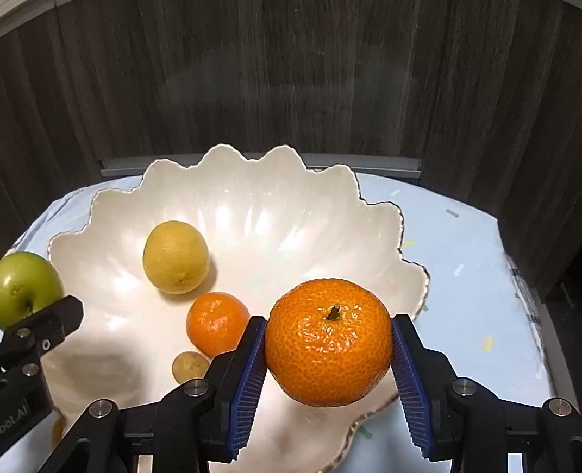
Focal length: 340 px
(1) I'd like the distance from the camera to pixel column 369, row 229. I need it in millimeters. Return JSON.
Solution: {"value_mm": 243}
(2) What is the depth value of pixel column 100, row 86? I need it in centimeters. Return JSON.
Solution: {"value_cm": 44.5}
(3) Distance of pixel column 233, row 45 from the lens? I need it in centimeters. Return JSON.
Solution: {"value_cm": 39.6}
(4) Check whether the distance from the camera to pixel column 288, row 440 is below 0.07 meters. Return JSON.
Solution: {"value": false}
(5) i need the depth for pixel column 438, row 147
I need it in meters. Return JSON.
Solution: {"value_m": 0.465}
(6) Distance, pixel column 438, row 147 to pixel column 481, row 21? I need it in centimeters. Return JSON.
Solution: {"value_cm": 20.8}
